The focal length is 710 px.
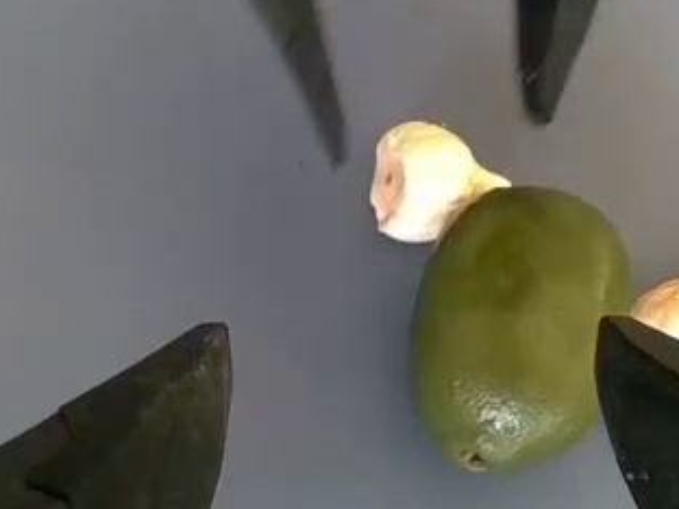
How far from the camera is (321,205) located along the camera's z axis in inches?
8.49

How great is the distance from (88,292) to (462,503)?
120 mm

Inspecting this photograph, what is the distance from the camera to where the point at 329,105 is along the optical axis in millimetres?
172

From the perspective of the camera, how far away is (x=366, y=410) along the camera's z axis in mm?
190

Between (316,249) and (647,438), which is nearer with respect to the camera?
(647,438)

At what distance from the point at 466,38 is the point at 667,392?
18.0cm

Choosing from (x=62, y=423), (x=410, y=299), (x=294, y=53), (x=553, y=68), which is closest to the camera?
(x=62, y=423)

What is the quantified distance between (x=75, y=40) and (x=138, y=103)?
38 mm

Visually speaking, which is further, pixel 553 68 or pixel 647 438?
pixel 553 68

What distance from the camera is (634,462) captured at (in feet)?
0.309

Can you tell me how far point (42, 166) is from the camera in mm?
224

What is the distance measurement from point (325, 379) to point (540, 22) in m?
0.110

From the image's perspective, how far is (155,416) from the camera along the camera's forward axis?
75 mm

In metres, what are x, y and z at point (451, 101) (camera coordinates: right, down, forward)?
(0.037, -0.050, 0.230)

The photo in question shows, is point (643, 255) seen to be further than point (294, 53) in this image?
Yes

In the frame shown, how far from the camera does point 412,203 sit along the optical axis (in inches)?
7.58

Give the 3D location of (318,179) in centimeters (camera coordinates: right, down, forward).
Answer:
(-0.6, -2.3, 21.9)

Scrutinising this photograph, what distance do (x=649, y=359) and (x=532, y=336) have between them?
6.0 centimetres

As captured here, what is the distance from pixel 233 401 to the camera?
7.54 inches

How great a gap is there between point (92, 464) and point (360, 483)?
0.128 metres

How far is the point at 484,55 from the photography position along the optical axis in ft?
0.779

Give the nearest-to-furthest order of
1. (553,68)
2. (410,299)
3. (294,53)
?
(294,53) → (553,68) → (410,299)

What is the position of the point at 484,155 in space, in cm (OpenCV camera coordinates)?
(4.6, -3.1, 22.1)
